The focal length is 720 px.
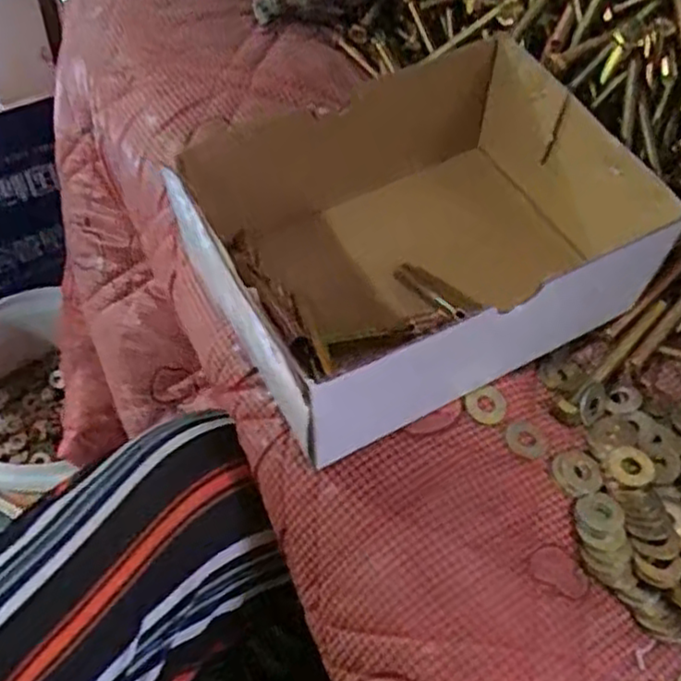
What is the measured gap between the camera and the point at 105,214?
1.910 feet

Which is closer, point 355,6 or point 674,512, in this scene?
point 674,512

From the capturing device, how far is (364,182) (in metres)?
0.39

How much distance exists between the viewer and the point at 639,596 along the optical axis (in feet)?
0.93

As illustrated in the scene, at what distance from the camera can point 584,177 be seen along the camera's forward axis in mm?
346

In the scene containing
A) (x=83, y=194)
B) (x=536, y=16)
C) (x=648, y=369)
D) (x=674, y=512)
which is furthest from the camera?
(x=83, y=194)

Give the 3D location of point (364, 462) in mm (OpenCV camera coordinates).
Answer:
(10, 51, 303)

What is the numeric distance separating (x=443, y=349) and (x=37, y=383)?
643 millimetres

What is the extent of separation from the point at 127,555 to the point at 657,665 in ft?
0.72

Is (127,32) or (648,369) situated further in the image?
(127,32)

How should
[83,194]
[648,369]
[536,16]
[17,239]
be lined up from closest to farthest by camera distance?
[648,369]
[536,16]
[83,194]
[17,239]

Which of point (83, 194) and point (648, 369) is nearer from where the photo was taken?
point (648, 369)

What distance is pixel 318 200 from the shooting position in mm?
379

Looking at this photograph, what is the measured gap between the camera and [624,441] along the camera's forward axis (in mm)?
323

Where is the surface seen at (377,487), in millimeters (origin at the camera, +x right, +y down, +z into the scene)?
(15, 61, 298)

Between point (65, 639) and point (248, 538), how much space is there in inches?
3.41

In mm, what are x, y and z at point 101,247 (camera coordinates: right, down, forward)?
(-194, -76, 592)

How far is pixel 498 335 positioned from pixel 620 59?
178 mm

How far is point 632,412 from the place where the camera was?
33.6 centimetres

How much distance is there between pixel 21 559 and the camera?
1.048ft

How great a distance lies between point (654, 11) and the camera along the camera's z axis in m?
0.37

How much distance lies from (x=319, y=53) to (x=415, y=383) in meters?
0.28

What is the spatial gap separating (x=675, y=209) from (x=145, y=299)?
419 millimetres
